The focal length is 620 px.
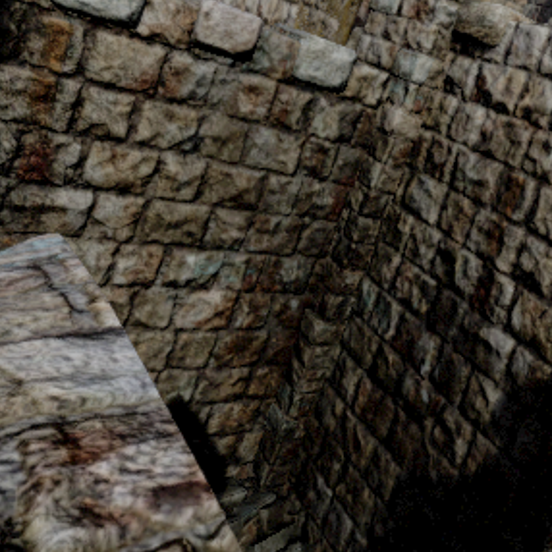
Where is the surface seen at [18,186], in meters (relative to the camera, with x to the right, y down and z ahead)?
(-2.10, -0.81, 5.67)

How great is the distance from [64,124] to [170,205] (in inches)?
49.5

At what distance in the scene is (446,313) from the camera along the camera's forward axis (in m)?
6.34

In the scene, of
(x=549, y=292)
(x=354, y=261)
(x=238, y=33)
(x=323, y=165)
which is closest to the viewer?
(x=549, y=292)

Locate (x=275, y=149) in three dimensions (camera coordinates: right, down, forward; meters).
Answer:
(0.00, -1.35, 6.54)

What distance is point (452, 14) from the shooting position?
623cm

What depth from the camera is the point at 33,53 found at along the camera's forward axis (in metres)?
5.17

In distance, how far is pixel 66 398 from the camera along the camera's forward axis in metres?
1.05

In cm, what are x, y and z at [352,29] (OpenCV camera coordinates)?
(99, -328, 779)

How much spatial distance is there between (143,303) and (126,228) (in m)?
0.88

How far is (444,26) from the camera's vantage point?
6.27 meters

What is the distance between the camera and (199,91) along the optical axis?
19.3 feet

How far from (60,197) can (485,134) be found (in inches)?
159

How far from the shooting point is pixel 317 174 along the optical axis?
693cm

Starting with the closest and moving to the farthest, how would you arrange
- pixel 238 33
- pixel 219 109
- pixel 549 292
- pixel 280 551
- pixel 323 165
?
1. pixel 549 292
2. pixel 238 33
3. pixel 219 109
4. pixel 323 165
5. pixel 280 551

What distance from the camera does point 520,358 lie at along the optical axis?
18.2 feet

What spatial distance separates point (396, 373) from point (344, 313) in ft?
3.52

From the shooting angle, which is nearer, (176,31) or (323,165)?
(176,31)

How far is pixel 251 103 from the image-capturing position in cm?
616

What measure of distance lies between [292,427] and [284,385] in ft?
1.65

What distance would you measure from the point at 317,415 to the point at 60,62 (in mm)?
5034

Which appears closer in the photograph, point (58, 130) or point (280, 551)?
point (58, 130)

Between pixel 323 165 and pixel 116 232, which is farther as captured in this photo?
pixel 323 165
